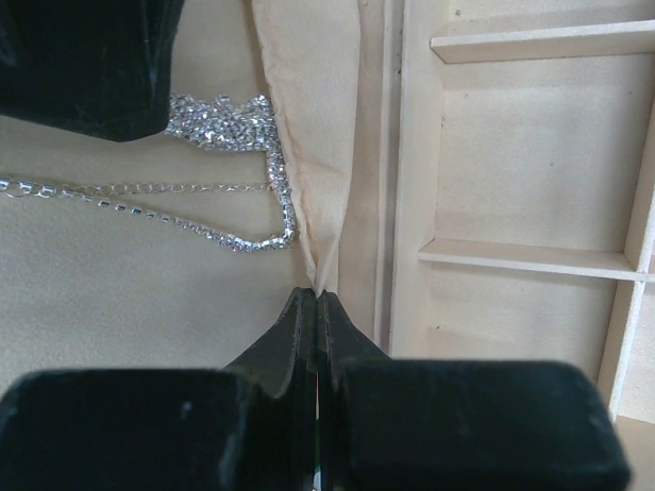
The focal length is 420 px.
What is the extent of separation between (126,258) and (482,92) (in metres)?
0.157

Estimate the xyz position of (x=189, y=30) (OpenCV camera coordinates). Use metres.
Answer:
(-0.037, -0.058, 0.112)

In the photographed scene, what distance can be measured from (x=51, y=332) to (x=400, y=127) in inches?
4.60

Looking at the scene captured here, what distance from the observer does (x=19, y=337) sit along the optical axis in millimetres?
95

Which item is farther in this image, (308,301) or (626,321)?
(626,321)

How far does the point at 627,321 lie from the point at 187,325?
0.162m

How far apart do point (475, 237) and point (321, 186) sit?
9.7 cm

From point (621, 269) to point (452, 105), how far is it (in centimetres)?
9.6

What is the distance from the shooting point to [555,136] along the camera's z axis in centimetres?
17.1

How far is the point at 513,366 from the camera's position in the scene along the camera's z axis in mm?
35

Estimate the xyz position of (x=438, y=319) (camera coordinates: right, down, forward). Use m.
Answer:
(0.056, 0.037, 0.209)

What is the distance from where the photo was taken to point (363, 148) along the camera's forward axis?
0.142 m

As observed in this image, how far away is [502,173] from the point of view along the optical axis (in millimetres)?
184

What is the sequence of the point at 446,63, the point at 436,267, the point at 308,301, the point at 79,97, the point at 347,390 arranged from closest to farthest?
the point at 347,390
the point at 79,97
the point at 308,301
the point at 446,63
the point at 436,267

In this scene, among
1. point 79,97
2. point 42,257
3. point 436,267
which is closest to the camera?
point 79,97

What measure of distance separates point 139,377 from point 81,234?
0.266ft

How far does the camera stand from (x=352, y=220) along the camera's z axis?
5.86 inches

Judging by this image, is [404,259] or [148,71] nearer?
[148,71]

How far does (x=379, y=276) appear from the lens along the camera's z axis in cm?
15.6

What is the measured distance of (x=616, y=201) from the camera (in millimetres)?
166

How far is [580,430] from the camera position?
0.103ft

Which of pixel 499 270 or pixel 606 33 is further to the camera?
pixel 499 270

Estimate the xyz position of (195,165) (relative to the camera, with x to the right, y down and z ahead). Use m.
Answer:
(-0.038, -0.023, 0.118)
